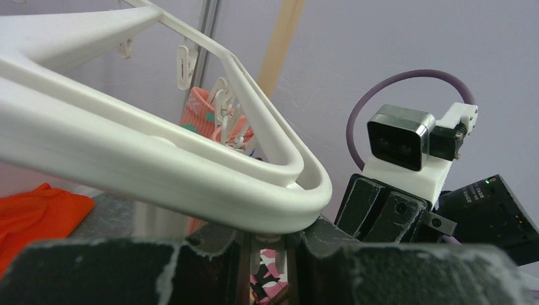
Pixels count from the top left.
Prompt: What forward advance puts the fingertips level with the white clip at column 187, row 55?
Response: 22.6 centimeters

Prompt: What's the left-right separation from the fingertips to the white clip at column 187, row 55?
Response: 10.2 centimeters left

